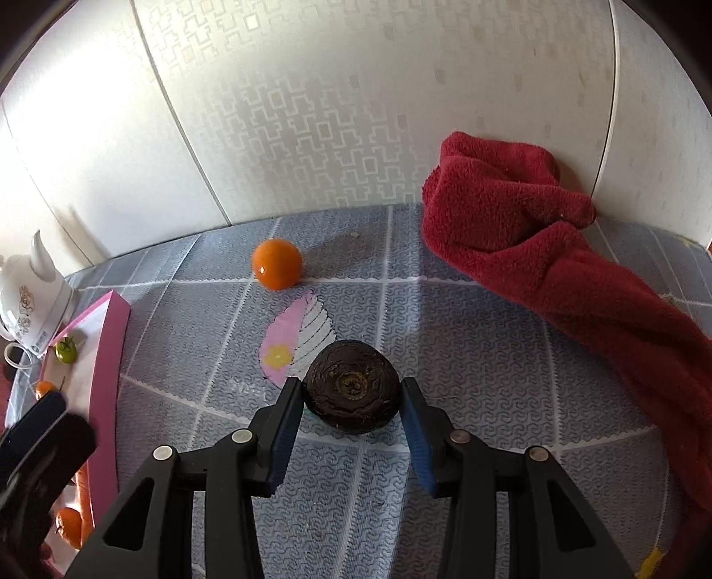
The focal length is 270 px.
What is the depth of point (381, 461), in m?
0.116
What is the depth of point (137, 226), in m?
0.278
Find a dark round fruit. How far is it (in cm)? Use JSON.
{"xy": [352, 385], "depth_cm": 10.9}
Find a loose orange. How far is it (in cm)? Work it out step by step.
Pixel: (277, 264)
Edge pixels: (277, 238), (277, 291)
Span in the image = 291 - 238 = 53 px
Real span ~ 3.6 cm
Distance = focal length * real span / span in the image = 270 * 3.6 / 53 = 18.3 cm
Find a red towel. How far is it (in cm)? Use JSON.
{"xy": [534, 232], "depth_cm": 12.1}
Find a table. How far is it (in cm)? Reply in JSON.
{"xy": [445, 321], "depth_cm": 15.3}
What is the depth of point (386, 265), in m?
0.187
